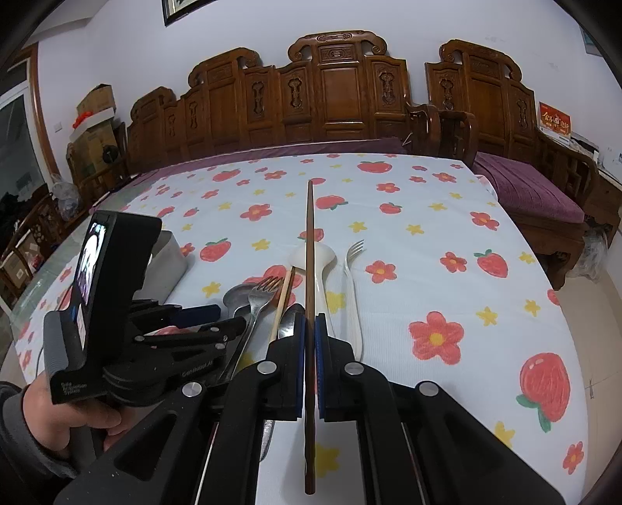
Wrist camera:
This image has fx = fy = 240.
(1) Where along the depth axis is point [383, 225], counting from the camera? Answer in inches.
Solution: 12.7 in.
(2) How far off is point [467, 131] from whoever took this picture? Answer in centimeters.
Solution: 52.0 cm.
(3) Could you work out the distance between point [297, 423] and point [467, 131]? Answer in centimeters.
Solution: 79.3 cm.
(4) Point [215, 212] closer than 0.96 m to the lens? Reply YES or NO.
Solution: YES.
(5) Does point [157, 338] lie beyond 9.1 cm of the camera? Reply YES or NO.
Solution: YES.
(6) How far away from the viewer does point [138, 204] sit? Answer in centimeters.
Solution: 58.6 cm.
